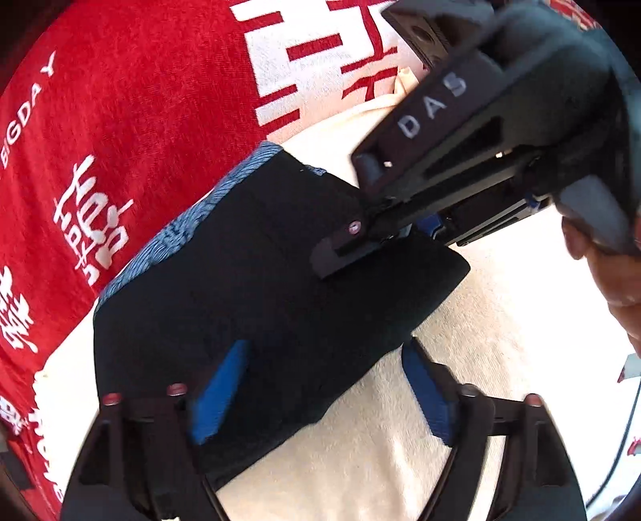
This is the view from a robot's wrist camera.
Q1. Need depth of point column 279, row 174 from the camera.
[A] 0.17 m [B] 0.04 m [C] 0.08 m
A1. [A] 0.17 m

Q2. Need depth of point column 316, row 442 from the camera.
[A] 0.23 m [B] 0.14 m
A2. [B] 0.14 m

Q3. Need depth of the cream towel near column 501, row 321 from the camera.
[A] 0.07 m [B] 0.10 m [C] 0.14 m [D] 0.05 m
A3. [C] 0.14 m

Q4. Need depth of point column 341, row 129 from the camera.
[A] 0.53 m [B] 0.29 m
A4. [B] 0.29 m

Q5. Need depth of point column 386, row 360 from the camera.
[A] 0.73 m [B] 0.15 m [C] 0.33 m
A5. [B] 0.15 m

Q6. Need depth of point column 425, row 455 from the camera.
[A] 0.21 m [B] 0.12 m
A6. [B] 0.12 m

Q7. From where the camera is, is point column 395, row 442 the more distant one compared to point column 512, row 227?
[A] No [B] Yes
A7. [A] No

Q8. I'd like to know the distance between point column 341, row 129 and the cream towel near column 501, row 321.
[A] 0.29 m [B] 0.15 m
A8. [A] 0.29 m

